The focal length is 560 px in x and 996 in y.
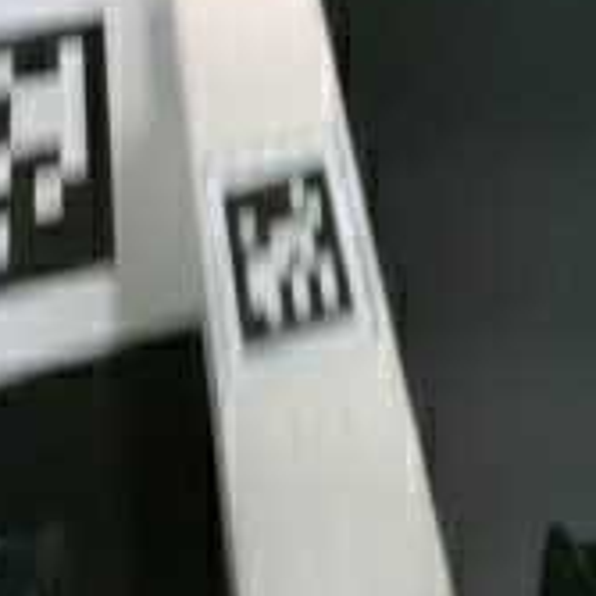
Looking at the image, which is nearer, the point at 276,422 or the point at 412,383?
the point at 276,422

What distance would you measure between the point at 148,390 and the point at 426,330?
0.064 meters

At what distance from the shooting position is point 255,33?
0.116 meters

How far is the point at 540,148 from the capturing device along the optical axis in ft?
0.501

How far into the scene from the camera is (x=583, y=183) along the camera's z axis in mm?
150

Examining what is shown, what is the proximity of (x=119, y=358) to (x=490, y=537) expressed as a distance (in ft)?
0.266

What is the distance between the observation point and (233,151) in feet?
0.347

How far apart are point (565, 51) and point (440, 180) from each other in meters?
0.050

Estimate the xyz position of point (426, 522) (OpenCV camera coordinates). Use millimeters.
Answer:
(19, 19, 86)

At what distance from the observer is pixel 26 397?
11.8cm

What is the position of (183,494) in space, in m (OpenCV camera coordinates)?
(-0.023, 0.023, 0.115)

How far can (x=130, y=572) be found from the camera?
10.9 cm

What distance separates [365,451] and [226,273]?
0.029 metres

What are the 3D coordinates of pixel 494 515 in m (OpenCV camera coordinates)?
(0.040, 0.025, 0.119)

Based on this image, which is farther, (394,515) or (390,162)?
(390,162)

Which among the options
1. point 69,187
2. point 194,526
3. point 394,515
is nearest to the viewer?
point 394,515

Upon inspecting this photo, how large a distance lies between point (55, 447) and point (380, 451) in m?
0.069

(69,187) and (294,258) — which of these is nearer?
(294,258)

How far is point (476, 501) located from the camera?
120mm

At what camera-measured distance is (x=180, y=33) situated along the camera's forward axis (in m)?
0.115

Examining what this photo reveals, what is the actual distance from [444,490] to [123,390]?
0.069 m

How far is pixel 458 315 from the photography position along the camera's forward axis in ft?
0.440

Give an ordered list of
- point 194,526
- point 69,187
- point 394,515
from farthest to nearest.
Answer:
point 69,187, point 194,526, point 394,515
